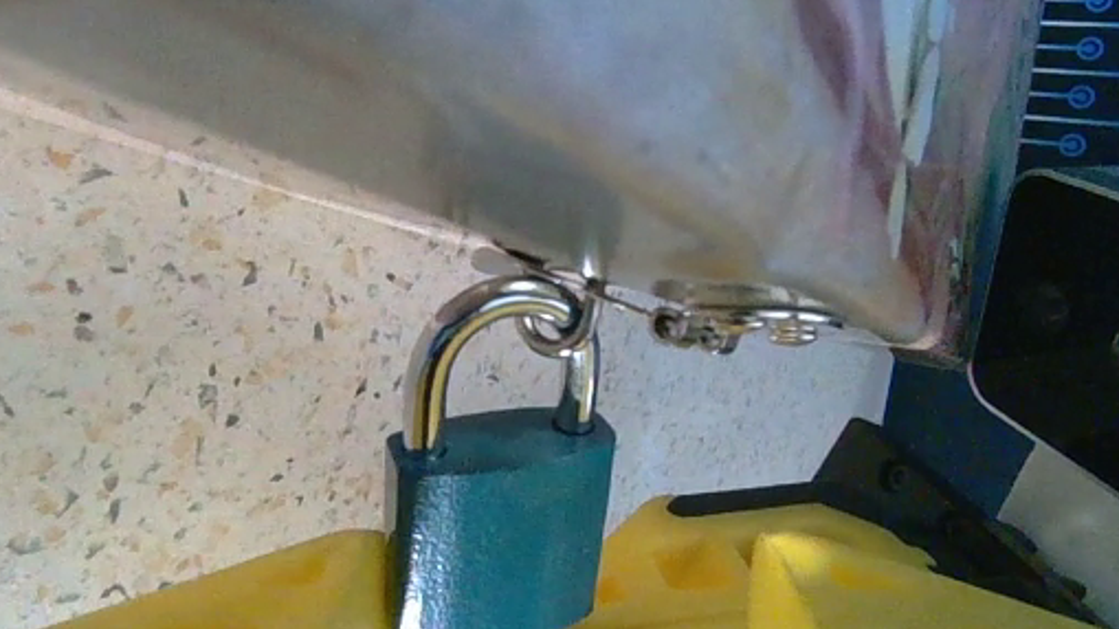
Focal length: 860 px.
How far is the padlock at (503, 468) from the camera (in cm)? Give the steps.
Physical size ≈ 2.4 cm
Opposite edges: (388, 468), (610, 468)
Size in pixels = 610 - 388 = 222 px
Distance from the camera = focal length * physical size / size in pixels = 860 * 2.4 / 222 = 9.3 cm
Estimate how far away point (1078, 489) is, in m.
0.146
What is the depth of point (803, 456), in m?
0.430
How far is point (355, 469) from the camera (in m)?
0.147
